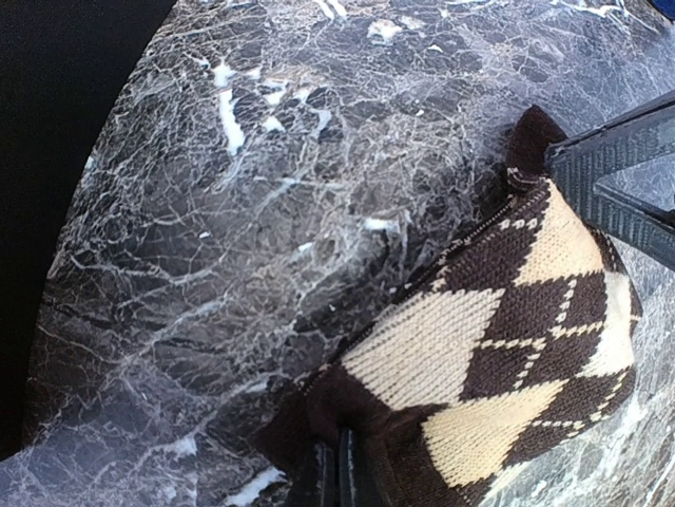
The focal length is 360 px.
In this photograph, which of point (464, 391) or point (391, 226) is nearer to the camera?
point (464, 391)

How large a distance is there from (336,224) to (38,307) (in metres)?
0.109

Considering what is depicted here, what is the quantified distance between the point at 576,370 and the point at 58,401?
16.5cm

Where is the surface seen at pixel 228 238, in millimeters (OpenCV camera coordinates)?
(-31, -5, 109)

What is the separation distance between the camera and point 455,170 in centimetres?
12.0

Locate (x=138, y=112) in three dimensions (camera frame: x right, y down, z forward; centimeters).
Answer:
(-6.9, -5.1, 11.2)

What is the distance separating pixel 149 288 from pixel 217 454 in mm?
56

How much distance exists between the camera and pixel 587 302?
0.080 m

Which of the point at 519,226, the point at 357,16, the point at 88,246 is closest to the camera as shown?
the point at 519,226

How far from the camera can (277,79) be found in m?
0.119

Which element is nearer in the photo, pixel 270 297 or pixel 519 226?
pixel 519 226

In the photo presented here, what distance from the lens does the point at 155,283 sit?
0.104 meters

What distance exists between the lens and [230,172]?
0.112 m

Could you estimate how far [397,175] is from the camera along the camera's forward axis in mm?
117

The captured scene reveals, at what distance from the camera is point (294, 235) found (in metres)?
0.111

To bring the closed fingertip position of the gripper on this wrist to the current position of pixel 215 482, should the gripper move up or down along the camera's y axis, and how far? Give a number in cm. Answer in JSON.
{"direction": "down", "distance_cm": 2.1}

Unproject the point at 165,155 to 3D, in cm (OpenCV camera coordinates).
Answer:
(-5.5, -3.3, 11.1)

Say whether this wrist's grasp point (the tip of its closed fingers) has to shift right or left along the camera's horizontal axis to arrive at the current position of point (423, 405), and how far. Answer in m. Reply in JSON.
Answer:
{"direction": "right", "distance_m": 0.022}

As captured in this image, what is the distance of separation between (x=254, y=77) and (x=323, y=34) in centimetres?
3.4

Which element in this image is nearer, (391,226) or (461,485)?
(461,485)

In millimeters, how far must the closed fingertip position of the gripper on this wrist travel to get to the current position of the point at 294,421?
13

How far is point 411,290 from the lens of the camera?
0.098 metres

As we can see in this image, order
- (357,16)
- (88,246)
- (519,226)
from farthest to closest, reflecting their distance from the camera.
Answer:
(357,16) > (88,246) > (519,226)

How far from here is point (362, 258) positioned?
0.367ft

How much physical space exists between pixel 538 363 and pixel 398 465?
0.048 metres

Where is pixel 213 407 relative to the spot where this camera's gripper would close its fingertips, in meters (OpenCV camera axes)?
(-0.037, -0.005, 0.010)

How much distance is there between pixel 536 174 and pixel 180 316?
12.8 cm
